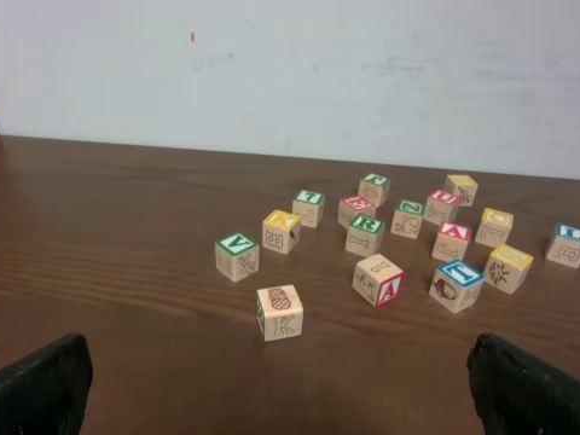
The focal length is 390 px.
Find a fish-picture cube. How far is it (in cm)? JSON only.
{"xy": [380, 277], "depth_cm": 32.9}
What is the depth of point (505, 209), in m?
0.500
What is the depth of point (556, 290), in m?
0.368
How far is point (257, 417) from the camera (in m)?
0.253
